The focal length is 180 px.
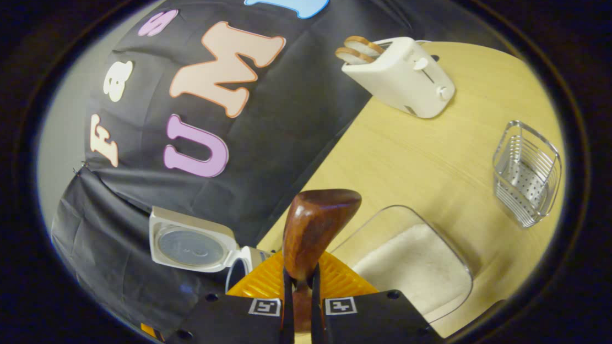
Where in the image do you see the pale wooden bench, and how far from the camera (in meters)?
(423, 152), 0.293 meters

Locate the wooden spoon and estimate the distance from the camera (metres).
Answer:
(313, 234), 0.079 metres

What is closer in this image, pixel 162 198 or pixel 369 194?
pixel 369 194

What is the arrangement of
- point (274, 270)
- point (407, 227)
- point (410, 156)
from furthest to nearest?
point (410, 156)
point (407, 227)
point (274, 270)

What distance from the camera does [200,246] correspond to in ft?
1.167

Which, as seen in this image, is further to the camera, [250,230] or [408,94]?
[250,230]

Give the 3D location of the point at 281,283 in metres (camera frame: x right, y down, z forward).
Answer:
(-0.014, 0.074, 0.084)

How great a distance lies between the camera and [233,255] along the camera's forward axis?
1.263 ft

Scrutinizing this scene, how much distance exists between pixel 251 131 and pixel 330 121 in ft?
0.982

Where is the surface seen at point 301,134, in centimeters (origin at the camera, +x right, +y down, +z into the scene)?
(-1.8, -16.1, 65.9)

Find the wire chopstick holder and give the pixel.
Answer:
(527, 174)

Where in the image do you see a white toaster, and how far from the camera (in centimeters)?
(404, 75), 22.0 centimeters

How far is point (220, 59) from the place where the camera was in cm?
44.4

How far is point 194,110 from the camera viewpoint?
0.524 meters

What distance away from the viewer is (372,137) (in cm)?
45.1

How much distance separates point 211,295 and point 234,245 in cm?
36.0

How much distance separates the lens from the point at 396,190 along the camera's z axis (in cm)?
31.6

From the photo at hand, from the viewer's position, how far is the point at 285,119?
2.026 ft

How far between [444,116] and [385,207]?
25.2 centimetres

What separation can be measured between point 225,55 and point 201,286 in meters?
1.094

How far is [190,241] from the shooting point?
0.336 m
